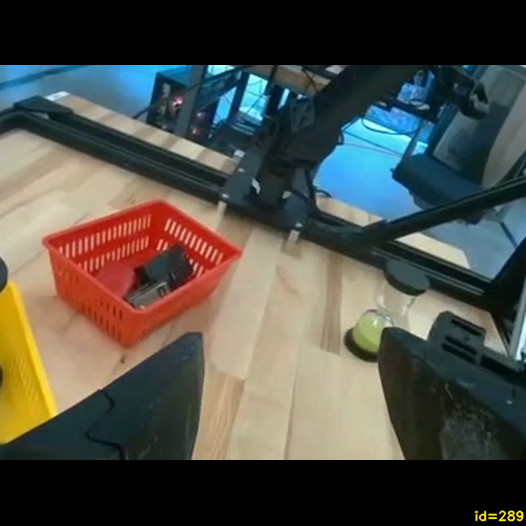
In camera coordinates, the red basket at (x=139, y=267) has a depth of 431 millimeters.
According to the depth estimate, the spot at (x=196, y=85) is 1833 millimeters from the camera.
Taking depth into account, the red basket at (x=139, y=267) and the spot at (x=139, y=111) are 3069 millimeters apart.
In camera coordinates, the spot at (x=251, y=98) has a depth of 3154 millimeters.
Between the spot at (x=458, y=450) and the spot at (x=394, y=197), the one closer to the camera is the spot at (x=458, y=450).
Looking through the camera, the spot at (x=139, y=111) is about 3211 millimeters away.
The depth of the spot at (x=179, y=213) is 481 millimeters.
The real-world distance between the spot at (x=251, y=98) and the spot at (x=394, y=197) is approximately 1176 millimeters.
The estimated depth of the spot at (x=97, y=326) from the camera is 390 millimeters.
